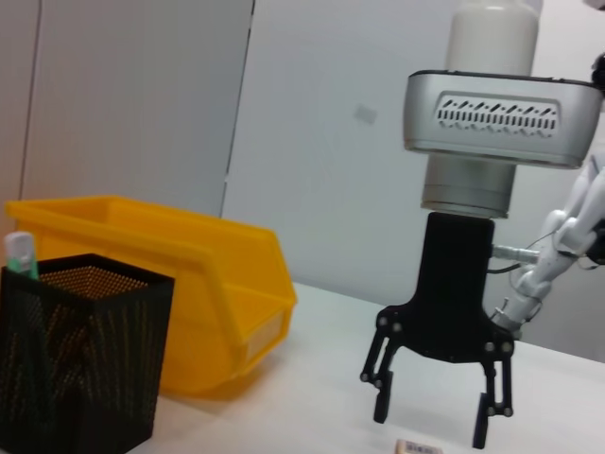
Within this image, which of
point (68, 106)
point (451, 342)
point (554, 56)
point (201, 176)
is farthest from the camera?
point (554, 56)

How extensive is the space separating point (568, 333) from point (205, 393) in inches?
90.42

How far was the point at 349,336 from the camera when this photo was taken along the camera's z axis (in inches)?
25.91

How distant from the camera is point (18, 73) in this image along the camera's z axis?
1.626ft

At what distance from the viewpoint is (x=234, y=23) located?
0.821 meters

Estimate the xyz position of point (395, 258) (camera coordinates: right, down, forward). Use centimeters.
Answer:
(14.6, 4.3, 84.6)

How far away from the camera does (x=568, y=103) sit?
0.306 meters

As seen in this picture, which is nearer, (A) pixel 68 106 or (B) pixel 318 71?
(A) pixel 68 106

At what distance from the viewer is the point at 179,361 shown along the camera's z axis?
0.445 m

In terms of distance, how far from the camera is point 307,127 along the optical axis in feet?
2.822

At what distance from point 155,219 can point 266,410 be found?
0.225 m

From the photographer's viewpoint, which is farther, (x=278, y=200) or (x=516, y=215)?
(x=516, y=215)

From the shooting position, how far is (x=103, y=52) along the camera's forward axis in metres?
0.586

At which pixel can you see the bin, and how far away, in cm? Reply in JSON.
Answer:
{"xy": [189, 284], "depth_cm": 42.9}

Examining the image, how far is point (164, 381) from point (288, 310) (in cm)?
13.2

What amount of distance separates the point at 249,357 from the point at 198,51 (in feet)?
1.500

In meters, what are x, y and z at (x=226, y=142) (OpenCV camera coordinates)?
(-0.106, -0.133, 0.875)

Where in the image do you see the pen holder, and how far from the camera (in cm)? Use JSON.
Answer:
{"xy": [75, 351], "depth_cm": 31.7}

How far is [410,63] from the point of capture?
0.811 meters
